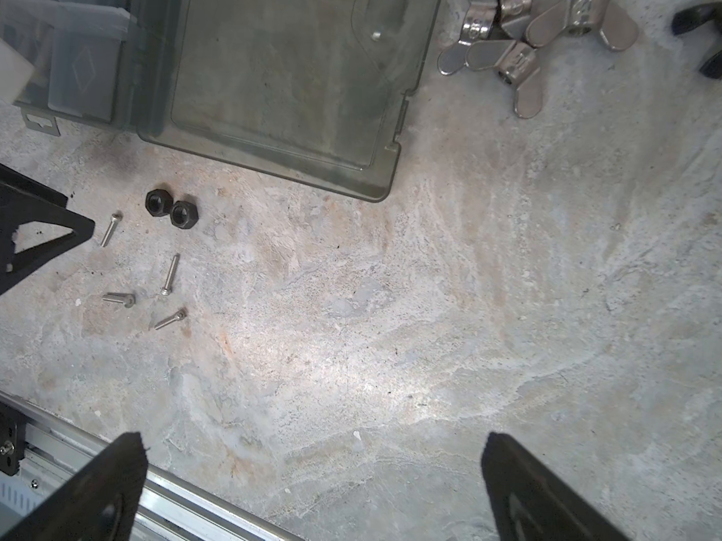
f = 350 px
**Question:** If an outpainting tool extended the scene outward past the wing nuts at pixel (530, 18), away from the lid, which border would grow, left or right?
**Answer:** right

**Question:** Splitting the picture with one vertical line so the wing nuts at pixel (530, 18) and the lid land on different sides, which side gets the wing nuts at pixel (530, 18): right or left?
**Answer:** right

